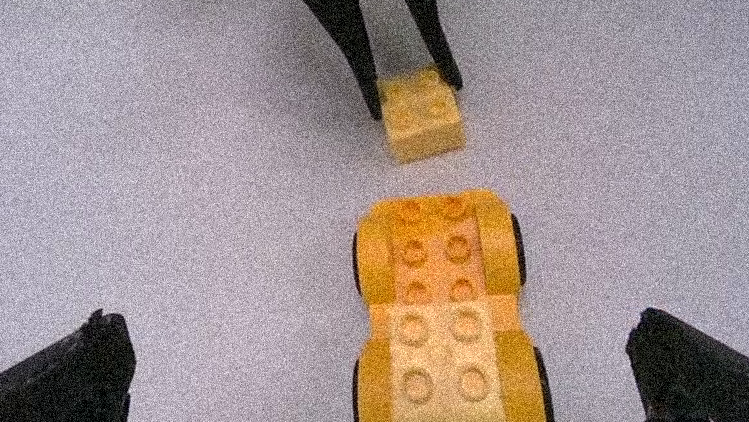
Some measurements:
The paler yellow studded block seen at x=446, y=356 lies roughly 2.3 inches from the fingertips.
